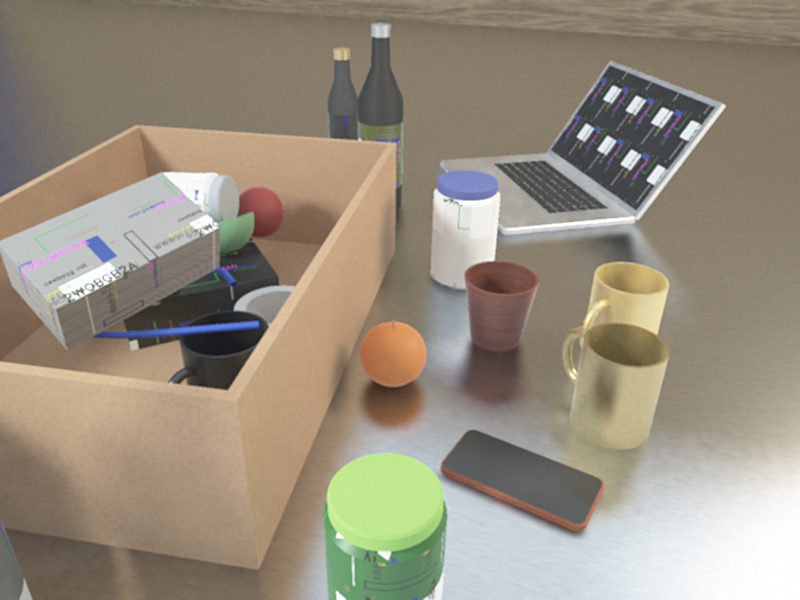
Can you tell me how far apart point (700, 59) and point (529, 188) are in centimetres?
162.2

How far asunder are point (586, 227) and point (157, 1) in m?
3.260

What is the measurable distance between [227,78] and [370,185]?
57.34 inches

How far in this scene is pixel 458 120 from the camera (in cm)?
171.8

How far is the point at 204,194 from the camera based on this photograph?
85.4 centimetres

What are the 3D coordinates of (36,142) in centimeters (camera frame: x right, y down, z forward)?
(-80.1, -34.7, 150.7)

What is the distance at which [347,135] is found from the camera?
1.327m

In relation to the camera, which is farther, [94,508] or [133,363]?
[133,363]

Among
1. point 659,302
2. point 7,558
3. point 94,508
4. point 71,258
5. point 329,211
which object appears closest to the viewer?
point 7,558

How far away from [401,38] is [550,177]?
169.4cm

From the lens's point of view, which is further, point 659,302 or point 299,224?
point 299,224

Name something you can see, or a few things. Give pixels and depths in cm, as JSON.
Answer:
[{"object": "jar", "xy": [463, 224], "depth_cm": 90.2}]

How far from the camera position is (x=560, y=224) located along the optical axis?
1131mm

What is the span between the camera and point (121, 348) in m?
0.812

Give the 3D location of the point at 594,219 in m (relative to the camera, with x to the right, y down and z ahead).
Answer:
(0.327, -0.135, 1.150)

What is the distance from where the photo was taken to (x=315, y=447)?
2.208 feet

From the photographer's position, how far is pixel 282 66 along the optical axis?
7.408 ft

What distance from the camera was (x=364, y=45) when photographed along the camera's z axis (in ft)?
8.606
